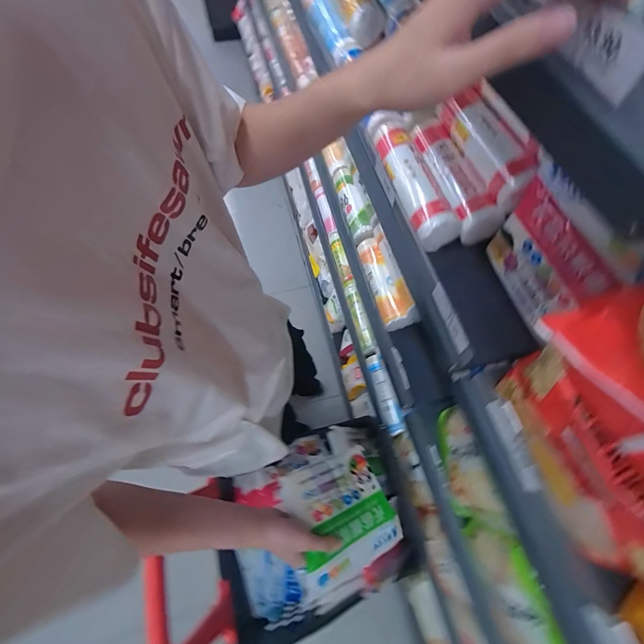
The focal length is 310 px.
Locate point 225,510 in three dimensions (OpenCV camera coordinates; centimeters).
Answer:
(-13.5, 26.4, 43.9)

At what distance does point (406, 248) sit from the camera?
0.523 m

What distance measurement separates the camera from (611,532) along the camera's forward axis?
0.935 feet

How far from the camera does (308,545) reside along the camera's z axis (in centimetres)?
45.7

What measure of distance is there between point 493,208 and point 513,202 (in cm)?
2.8

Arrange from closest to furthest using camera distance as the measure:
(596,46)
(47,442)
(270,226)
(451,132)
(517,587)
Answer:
(47,442) < (596,46) < (517,587) < (451,132) < (270,226)

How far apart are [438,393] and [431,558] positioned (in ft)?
1.347

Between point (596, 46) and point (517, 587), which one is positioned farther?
point (517, 587)

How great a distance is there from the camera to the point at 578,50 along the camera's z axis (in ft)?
0.664

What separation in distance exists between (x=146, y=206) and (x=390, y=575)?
0.913 meters

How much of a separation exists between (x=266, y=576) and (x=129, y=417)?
740 mm

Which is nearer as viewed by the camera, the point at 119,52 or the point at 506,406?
the point at 119,52

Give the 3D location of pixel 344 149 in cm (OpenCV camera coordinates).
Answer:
(6.8, -52.7, 96.0)

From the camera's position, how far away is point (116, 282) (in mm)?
212

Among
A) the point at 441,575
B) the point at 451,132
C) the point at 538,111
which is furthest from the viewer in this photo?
the point at 441,575

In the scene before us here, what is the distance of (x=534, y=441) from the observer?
1.133 feet

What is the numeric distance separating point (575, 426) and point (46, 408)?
398 mm

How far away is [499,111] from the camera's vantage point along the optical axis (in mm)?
474

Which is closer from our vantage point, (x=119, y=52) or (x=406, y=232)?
(x=119, y=52)

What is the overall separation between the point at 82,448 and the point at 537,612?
571 mm

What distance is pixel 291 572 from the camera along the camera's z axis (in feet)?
2.397

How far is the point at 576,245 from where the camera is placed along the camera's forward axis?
0.368m

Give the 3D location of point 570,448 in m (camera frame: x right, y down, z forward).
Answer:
(0.234, 0.119, 0.295)
